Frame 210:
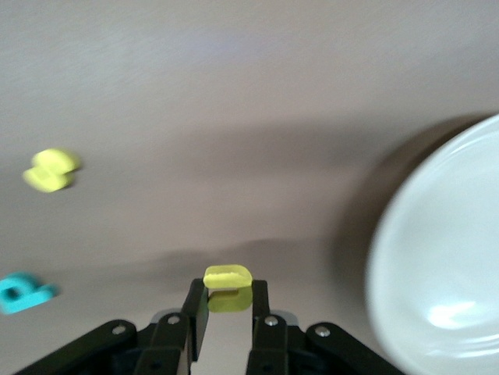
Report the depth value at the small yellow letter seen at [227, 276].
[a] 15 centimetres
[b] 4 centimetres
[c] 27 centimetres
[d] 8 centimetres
[a]
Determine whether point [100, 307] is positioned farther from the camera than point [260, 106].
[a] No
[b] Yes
[b]
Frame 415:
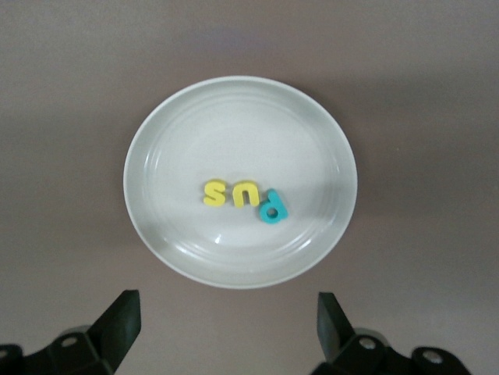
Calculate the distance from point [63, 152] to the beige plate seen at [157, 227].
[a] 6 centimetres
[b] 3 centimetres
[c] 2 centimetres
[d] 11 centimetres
[d]
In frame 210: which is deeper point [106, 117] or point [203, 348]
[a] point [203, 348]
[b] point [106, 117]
[a]
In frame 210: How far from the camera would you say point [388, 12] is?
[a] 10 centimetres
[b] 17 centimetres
[b]
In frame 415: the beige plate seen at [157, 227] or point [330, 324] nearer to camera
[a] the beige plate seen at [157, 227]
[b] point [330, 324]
[b]
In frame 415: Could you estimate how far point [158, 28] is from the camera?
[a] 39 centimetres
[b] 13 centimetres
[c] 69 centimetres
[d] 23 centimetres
[d]
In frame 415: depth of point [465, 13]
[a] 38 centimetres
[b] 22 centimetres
[b]
